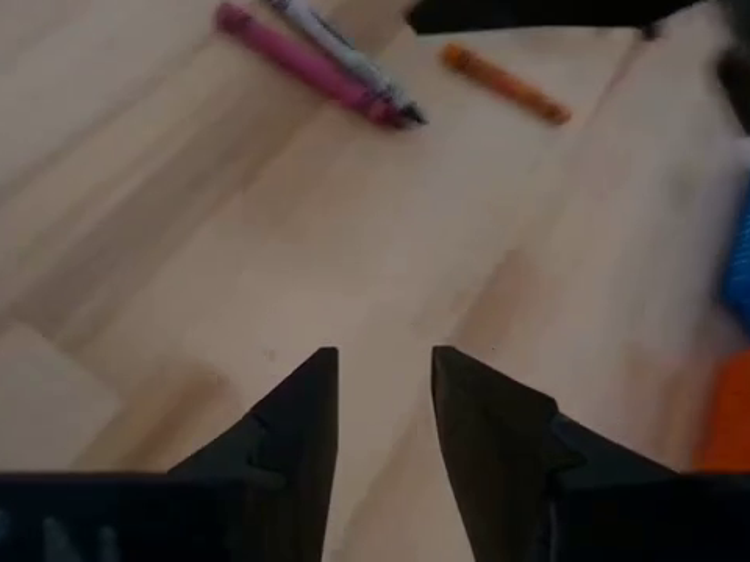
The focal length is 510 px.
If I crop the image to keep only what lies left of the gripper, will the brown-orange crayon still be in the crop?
no
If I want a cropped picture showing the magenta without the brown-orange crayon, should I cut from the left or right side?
right
